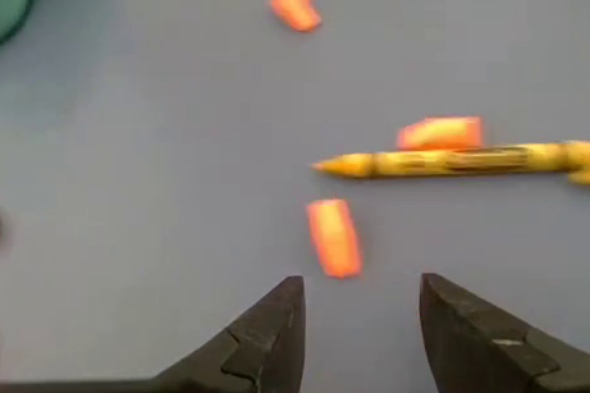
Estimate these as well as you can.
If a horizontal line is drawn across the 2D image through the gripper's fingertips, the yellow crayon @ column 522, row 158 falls above it.
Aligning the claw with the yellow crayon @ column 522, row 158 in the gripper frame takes 5 centimeters right and 3 centimeters up.
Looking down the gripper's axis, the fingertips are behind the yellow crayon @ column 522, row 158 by 4 centimeters.
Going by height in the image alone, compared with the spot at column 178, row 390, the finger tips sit higher.
